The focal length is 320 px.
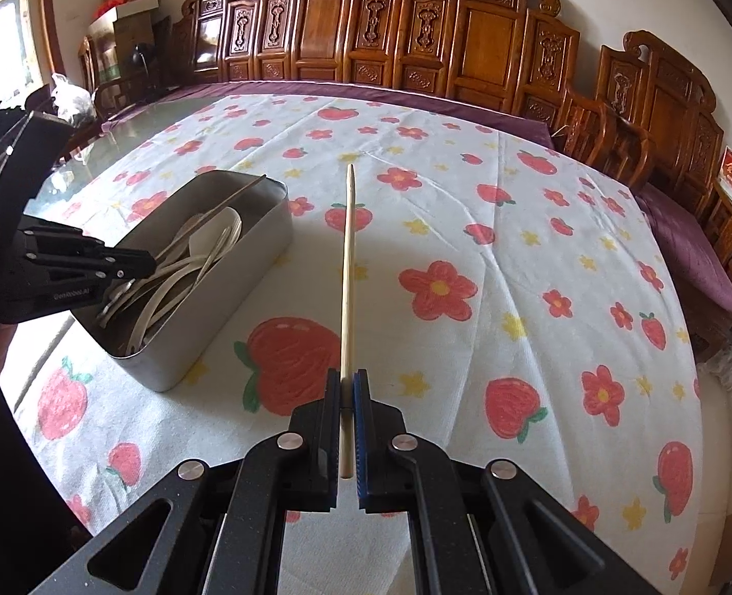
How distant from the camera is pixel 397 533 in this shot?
0.495 feet

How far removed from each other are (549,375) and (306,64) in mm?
1486

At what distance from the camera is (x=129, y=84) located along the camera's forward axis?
1.08 m

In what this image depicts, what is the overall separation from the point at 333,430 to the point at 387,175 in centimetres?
36.1

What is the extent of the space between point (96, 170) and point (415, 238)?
2.167 feet

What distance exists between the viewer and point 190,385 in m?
0.20

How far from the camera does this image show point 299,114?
538 mm

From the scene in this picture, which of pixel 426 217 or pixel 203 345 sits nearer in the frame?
pixel 203 345

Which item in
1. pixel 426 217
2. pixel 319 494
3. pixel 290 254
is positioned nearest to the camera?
pixel 319 494

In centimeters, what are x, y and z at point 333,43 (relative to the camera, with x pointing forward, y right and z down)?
(102.7, -11.6, -108.5)

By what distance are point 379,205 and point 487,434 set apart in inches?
10.11

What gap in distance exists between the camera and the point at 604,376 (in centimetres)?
21.9

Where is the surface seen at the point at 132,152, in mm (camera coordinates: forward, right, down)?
(477, -482, -307)

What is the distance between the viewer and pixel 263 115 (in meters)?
0.54

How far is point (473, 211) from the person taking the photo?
34.8 cm

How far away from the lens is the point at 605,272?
30.3 cm

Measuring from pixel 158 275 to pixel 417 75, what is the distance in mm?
1223

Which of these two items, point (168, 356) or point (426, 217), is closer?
point (168, 356)

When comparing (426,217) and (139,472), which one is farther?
(426,217)

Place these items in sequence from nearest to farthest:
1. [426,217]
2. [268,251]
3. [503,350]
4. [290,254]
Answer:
[503,350] → [268,251] → [290,254] → [426,217]

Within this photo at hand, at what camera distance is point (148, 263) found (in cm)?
20.4

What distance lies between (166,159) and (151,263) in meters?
0.35

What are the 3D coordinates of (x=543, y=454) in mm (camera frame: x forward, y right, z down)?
(181, 129, 110)
